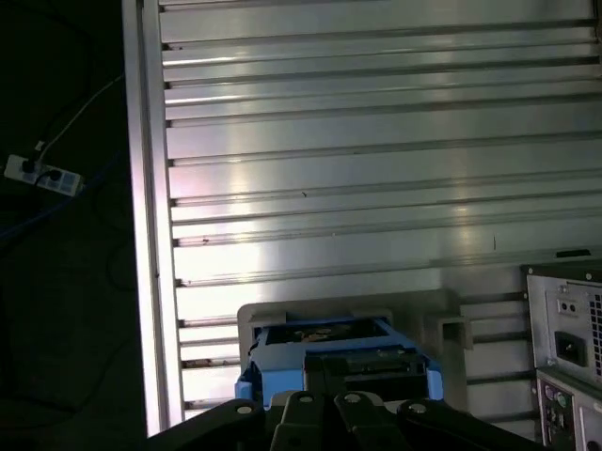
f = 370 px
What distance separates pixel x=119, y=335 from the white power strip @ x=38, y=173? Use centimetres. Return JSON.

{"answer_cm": 57}

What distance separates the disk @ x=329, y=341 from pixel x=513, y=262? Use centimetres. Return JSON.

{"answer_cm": 23}

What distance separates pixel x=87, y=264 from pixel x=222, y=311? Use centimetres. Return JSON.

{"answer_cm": 100}

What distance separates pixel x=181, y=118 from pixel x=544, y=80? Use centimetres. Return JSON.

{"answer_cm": 38}

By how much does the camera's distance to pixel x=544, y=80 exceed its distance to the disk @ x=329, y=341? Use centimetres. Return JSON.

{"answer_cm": 12}

